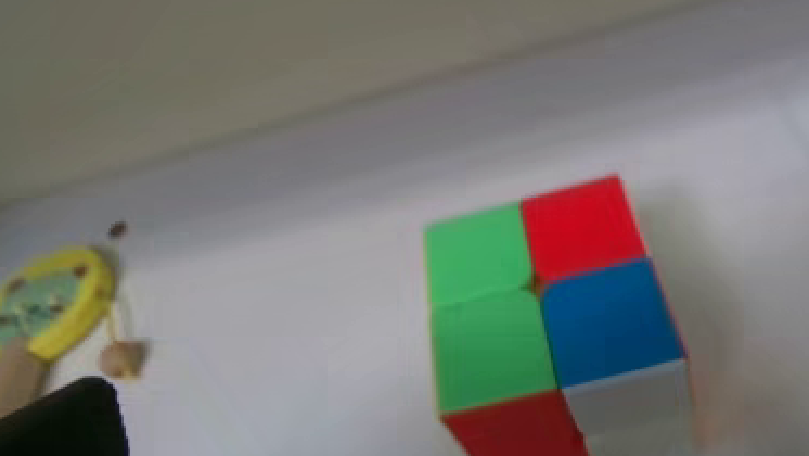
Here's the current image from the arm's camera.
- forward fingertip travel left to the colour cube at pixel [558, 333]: 4.9 cm
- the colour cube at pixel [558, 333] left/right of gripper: right
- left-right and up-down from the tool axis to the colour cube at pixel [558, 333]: right: 2.0 cm and down: 3.0 cm
